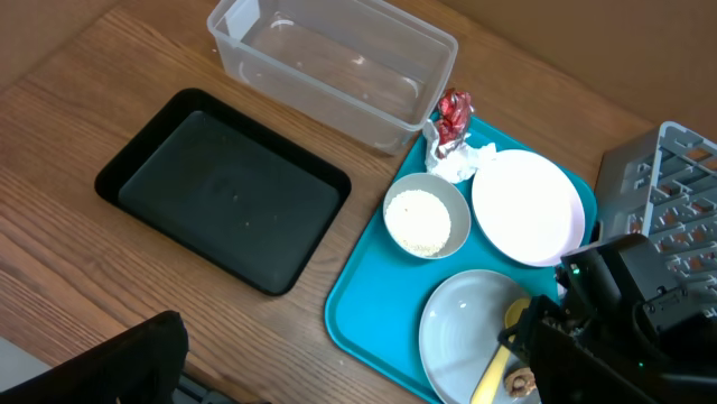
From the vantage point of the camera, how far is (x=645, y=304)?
279mm

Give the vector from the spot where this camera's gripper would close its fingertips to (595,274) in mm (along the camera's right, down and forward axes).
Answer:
(202, 27, 212)

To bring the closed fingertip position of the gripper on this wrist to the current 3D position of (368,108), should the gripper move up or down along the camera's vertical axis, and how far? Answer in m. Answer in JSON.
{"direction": "up", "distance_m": 0.153}

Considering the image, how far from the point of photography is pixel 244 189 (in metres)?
0.494

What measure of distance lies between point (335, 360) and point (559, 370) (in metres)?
0.397

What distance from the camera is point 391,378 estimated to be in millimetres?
431

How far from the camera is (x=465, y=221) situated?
0.496 metres

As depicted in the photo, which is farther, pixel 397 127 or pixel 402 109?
pixel 402 109

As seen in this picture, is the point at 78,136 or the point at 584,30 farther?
the point at 584,30

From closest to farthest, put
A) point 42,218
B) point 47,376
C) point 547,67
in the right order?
point 47,376
point 42,218
point 547,67

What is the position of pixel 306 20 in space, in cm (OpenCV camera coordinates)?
(-8.9, -30.3, 60.2)

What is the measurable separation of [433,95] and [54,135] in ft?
1.662

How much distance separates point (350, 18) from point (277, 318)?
0.454 metres

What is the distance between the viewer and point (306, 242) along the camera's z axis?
1.590ft

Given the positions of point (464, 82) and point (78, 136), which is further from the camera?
point (464, 82)

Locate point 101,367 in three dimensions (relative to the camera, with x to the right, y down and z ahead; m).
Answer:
(-0.047, 0.030, 0.065)

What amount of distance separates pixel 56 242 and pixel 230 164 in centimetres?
22.2

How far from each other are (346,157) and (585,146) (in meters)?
0.430

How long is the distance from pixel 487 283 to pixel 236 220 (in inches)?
13.78

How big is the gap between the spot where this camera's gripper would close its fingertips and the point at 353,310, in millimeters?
383

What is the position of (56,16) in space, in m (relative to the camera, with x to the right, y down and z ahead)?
(-0.420, -0.259, 0.501)

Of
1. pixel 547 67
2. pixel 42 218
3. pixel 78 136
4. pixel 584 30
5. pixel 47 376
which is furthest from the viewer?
pixel 547 67

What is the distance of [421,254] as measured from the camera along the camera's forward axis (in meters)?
0.494

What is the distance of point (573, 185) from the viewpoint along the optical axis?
1.934 ft

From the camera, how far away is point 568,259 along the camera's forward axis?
0.328 m

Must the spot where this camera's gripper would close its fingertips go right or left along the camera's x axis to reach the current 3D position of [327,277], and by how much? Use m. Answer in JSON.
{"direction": "left", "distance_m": 0.041}

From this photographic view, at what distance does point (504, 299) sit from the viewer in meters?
0.501
